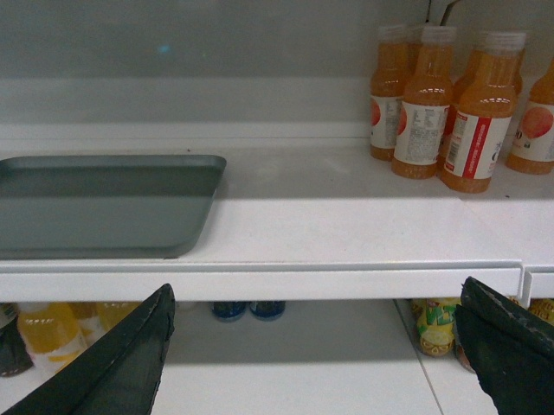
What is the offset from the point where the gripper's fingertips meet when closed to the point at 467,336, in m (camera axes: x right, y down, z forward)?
(0.041, 0.011, -0.007)

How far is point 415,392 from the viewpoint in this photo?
0.55 meters

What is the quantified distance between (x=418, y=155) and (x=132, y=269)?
40.4 cm

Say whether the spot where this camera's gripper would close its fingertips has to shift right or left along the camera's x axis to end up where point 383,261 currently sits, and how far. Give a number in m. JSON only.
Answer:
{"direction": "right", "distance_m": 0.090}

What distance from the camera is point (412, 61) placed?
518mm

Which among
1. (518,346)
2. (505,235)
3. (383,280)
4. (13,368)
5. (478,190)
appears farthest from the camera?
(13,368)

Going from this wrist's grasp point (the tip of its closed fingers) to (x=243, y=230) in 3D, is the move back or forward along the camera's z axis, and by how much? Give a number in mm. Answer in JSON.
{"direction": "forward", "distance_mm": 294}

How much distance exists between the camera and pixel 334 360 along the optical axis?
0.60 m

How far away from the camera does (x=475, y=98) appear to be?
44.3 centimetres

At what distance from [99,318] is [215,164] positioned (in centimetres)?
30.0

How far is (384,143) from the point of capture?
1.859ft

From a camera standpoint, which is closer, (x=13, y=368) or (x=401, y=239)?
(x=401, y=239)

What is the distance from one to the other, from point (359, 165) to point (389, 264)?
0.26 m

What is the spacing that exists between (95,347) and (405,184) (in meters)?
0.49

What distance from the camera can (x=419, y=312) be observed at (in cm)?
62.4

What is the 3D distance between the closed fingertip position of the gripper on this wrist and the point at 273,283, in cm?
24.1

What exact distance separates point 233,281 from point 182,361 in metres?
0.35

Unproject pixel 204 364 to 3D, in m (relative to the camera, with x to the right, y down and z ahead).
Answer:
(-0.136, 0.261, 0.593)

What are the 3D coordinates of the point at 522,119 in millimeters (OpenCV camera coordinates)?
(370, -145, 535)

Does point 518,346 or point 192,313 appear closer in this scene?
point 518,346

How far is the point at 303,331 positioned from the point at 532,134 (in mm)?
501

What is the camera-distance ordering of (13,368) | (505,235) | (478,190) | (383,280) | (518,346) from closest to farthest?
1. (518,346)
2. (383,280)
3. (505,235)
4. (478,190)
5. (13,368)

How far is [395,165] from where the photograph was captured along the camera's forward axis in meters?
0.54

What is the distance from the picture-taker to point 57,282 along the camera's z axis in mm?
332

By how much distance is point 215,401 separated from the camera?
1.758ft

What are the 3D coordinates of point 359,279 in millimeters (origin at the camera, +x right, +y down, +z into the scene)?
(74, 65, 339)

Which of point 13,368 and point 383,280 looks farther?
point 13,368
